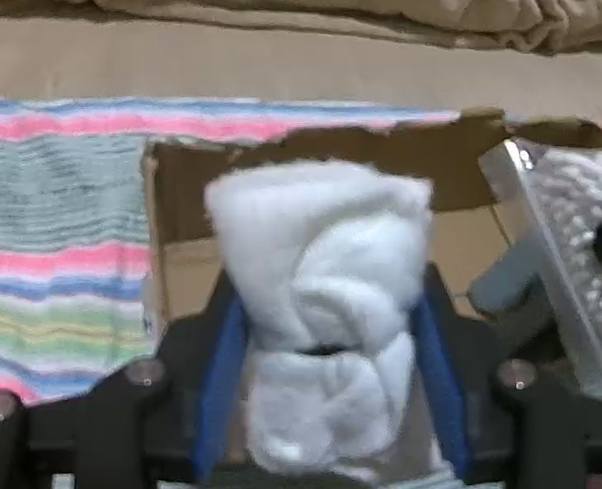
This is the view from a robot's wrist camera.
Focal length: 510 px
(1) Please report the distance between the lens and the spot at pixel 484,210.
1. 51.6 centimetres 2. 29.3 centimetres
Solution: 2.
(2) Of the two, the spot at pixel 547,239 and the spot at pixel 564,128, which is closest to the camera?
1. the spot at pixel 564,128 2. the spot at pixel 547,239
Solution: 2.
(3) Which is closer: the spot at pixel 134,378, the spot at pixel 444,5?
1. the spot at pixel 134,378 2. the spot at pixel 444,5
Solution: 1.
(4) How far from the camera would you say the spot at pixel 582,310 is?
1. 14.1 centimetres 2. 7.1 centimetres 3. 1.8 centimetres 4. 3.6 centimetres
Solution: 1.
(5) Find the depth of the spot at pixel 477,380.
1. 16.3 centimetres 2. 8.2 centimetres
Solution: 2.
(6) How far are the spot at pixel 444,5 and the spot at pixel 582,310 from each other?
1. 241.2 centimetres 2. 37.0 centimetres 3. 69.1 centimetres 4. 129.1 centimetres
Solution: 2.
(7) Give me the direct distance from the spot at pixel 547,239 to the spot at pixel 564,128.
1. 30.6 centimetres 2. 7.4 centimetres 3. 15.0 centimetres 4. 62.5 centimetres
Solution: 3.
